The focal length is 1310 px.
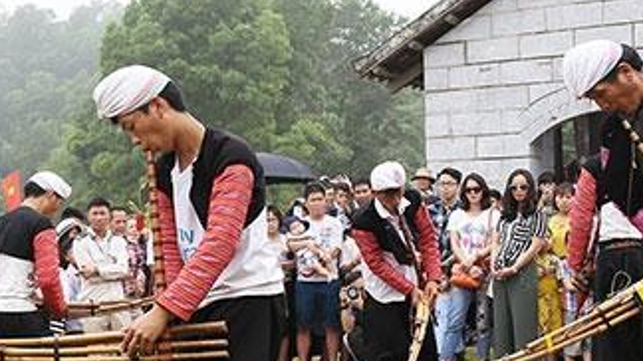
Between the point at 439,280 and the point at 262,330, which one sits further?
the point at 439,280

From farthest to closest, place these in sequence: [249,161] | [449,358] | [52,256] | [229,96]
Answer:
[229,96]
[449,358]
[52,256]
[249,161]

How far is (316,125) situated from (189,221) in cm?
4275

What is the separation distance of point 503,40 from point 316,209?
12.3ft

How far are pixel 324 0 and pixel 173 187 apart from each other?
56.5m

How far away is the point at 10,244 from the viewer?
884cm

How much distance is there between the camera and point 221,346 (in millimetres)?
5502

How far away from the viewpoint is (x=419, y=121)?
59333 millimetres

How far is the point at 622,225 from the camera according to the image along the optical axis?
9636 mm

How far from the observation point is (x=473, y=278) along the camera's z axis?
507 inches

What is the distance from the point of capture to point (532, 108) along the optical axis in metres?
16.1

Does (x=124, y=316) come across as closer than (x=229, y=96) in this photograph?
Yes

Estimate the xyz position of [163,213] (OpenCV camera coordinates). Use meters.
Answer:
(-0.71, 0.15, 5.86)

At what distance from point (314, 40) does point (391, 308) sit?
2003 inches

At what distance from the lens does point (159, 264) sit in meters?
5.83

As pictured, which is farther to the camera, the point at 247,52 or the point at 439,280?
the point at 247,52

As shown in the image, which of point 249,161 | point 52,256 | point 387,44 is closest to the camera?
point 249,161

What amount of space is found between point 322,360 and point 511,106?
4092 mm

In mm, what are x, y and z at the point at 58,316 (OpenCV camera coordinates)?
(-1789, 924, 8825)

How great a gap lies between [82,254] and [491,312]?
414 cm

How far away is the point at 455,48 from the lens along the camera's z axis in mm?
16602

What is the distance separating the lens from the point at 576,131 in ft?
63.0

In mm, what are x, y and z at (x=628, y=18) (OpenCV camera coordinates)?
(3584, -1889, 15720)
